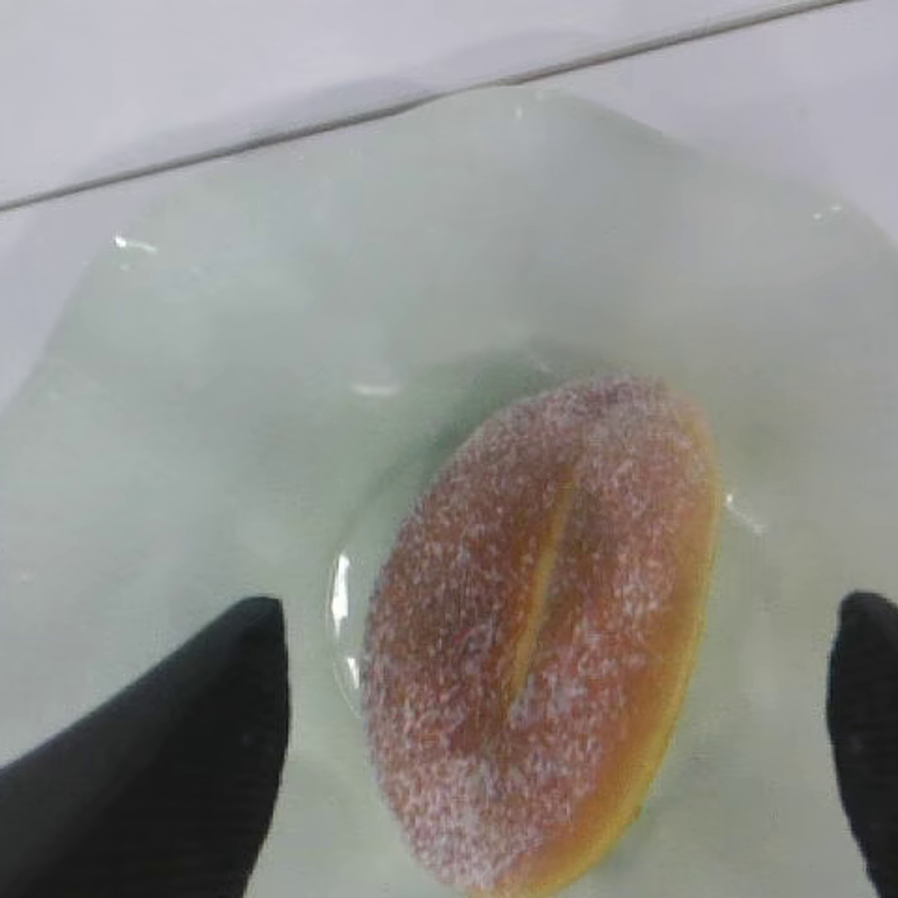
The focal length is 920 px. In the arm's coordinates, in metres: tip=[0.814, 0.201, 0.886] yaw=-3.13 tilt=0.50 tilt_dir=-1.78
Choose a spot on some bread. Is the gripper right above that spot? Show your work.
Bread: at (543, 616)
Spot straight below the gripper: (530, 629)
Gap right in the picture ≈ 0.002 m
Gap up in the picture ≈ 0.002 m
Picture right, in the arm's axes = (cos(yaw), sin(yaw)) = (cos(-3.13), sin(-3.13)) = (-1.000, -0.012)
Picture up, in the arm's axes = (-sin(yaw), cos(yaw)) = (0.012, -1.000)
Move = gap right × picture right + gap up × picture up = 0.002 × (-1.000, -0.012) + 0.002 × (0.012, -1.000) = (-0.002, -0.002) m
Goal = tip + move = (0.814, 0.201) + (-0.002, -0.002) = (0.812, 0.199) m
Distance to move = √((-0.002)² + (-0.002)²) = 0.003 m
Lined up (within 0.02 m)? 0.003 < 0.02, so yes
